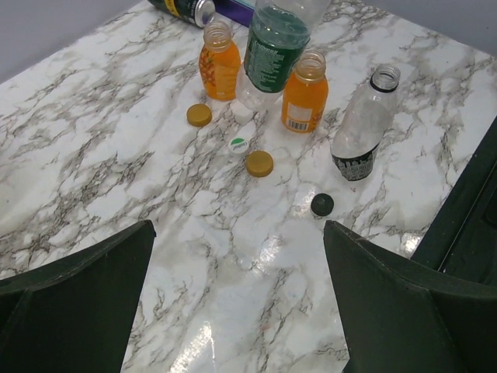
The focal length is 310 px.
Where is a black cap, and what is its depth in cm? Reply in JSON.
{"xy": [323, 203], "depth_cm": 40.5}
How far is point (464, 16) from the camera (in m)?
0.589
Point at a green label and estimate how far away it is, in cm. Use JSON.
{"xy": [268, 64], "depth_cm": 31.1}
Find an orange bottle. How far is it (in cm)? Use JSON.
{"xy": [220, 62], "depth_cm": 44.9}
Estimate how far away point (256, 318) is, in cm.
35.1
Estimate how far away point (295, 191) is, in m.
0.429
